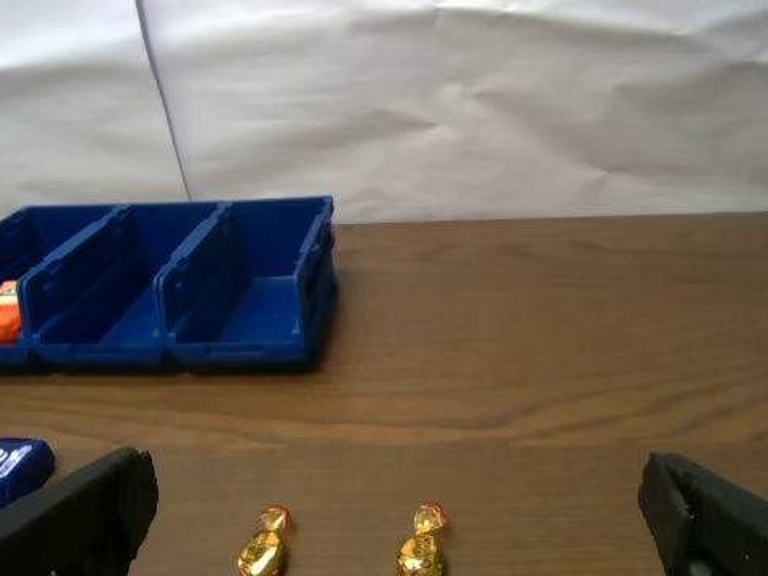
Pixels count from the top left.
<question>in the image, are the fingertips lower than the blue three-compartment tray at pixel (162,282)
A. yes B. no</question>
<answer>A</answer>
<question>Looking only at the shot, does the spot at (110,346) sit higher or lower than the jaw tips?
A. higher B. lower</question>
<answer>A</answer>
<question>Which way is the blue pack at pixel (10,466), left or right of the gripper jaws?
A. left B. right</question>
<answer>A</answer>
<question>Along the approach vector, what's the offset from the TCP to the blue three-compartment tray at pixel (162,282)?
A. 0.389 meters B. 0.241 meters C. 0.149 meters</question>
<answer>B</answer>
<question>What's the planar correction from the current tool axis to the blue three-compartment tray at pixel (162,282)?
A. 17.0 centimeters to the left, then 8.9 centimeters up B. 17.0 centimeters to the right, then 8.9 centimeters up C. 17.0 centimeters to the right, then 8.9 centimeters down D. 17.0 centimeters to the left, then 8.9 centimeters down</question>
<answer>D</answer>
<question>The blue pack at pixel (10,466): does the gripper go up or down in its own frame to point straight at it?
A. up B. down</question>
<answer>B</answer>
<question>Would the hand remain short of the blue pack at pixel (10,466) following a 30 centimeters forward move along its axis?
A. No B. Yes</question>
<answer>A</answer>
